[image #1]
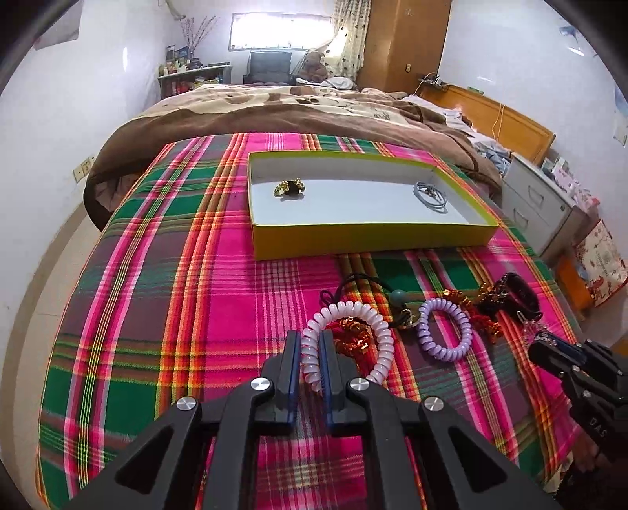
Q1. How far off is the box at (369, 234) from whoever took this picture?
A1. Relative to the camera, the box at (369, 234) sits at a depth of 18.7 cm.

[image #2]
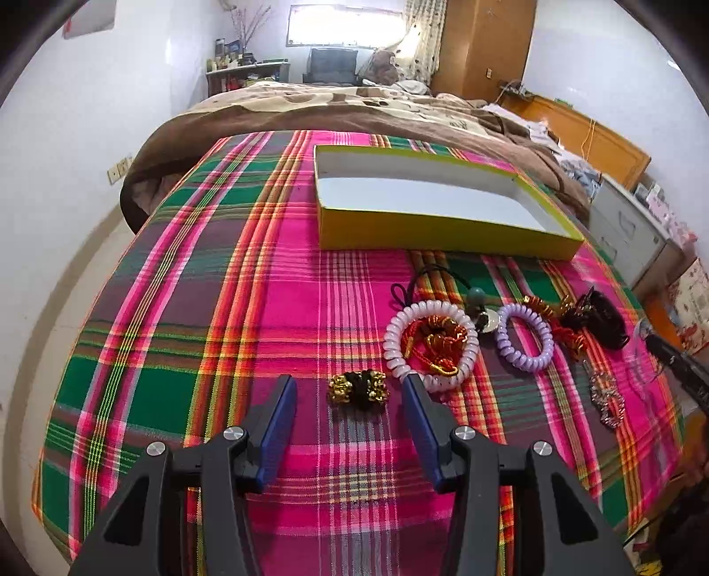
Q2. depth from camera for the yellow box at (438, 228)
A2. The yellow box at (438, 228) sits 18.4 cm from the camera.

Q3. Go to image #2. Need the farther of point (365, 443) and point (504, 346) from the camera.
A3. When point (365, 443) and point (504, 346) are compared by camera distance, the farther is point (504, 346).

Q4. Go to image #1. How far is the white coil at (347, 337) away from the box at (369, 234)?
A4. The direct distance between the white coil at (347, 337) and the box at (369, 234) works out to 8.8 cm.

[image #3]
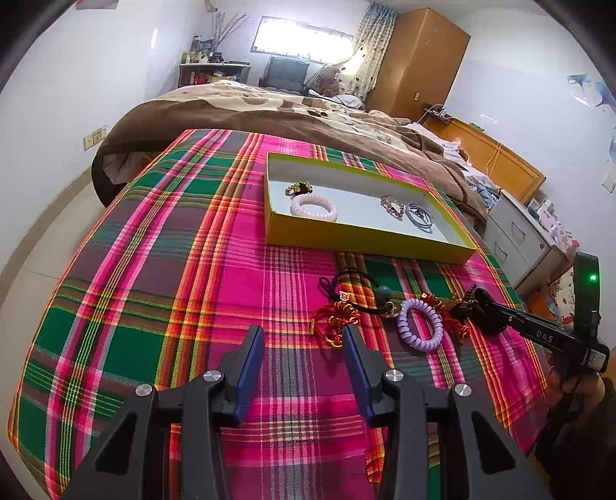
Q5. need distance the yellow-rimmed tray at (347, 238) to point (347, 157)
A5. From the yellow-rimmed tray at (347, 238) to point (347, 157) it is 31.2 cm.

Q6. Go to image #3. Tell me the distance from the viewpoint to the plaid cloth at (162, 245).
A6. The estimated depth of the plaid cloth at (162, 245) from the camera is 17.5 cm.

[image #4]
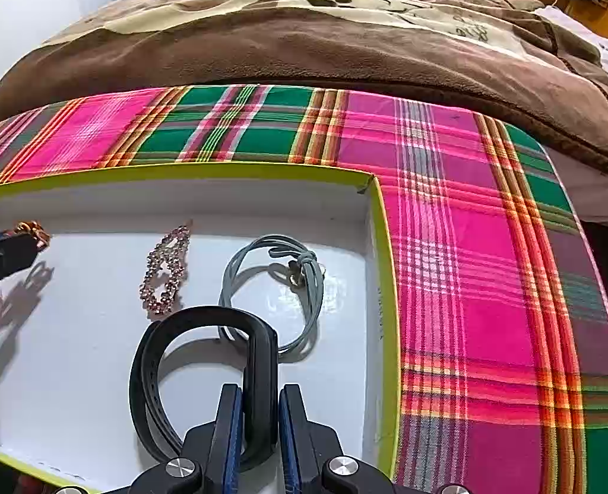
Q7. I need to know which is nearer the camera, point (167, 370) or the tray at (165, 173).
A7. In this photo, of point (167, 370) and the tray at (165, 173), the one closer to the camera is point (167, 370).

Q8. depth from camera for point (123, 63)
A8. The camera sees point (123, 63) at a depth of 57.1 cm.

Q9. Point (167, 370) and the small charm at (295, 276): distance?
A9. Point (167, 370) and the small charm at (295, 276) sit about 7.0 cm from each other.

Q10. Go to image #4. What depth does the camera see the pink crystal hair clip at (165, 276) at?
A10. The distance from the camera to the pink crystal hair clip at (165, 276) is 16.5 cm.

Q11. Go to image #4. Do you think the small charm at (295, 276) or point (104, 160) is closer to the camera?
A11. When the small charm at (295, 276) and point (104, 160) are compared by distance to the camera, the closer is the small charm at (295, 276).

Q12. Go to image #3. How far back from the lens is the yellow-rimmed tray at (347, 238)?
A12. Looking through the camera, the yellow-rimmed tray at (347, 238) is about 21.4 cm away.

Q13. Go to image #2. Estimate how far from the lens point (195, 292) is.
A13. Point (195, 292) sits 15.6 cm from the camera.

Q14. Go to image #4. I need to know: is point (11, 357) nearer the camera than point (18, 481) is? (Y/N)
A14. N.

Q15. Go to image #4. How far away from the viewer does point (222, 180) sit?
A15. The camera is separated from point (222, 180) by 18.0 cm.

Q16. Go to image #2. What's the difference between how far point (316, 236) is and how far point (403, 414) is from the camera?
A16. The depth offset of point (316, 236) relative to point (403, 414) is 7.8 cm.

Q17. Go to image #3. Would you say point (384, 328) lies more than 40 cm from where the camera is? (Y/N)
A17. N.

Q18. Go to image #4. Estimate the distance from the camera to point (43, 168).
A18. The distance between the camera and point (43, 168) comes out to 24.9 cm.

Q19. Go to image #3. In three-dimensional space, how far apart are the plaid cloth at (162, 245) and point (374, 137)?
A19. Going straight from the plaid cloth at (162, 245) to point (374, 137) covers 117.4 cm.

